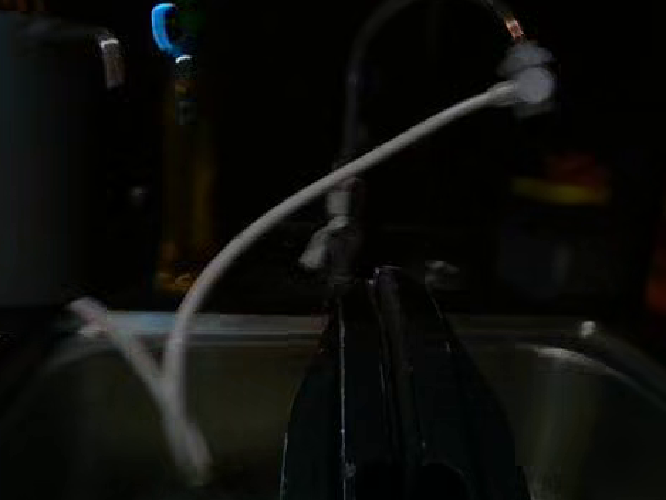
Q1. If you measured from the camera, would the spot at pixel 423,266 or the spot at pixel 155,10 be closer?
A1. The spot at pixel 155,10

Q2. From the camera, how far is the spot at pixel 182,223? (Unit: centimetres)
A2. About 53.8 centimetres

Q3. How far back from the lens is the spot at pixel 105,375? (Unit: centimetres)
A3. About 48.8 centimetres

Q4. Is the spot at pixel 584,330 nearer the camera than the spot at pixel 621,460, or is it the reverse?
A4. The spot at pixel 621,460

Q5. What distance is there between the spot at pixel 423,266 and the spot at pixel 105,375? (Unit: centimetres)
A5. About 33.0 centimetres

